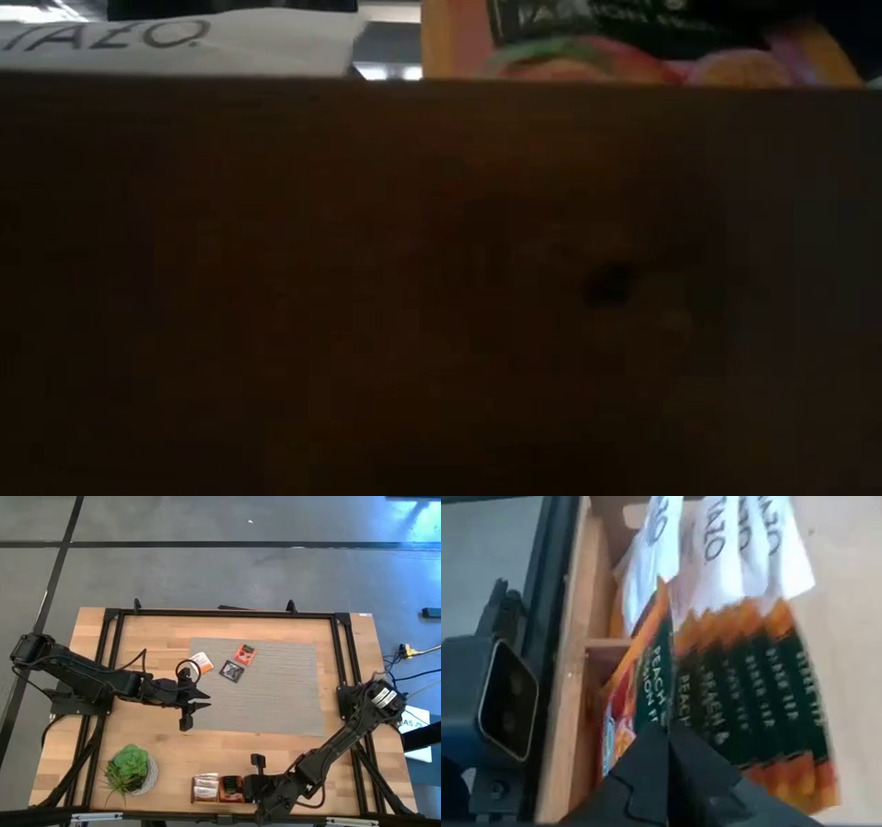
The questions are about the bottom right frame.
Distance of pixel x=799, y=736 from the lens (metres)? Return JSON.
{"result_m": 0.13}
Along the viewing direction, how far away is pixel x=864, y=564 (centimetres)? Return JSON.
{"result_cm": 24}
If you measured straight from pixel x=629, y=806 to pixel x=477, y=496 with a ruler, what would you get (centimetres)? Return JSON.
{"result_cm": 191}
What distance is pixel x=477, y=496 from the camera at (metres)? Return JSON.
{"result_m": 1.66}
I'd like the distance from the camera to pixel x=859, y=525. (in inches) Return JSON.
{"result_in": 10}
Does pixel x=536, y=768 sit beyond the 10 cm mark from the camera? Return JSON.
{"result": true}
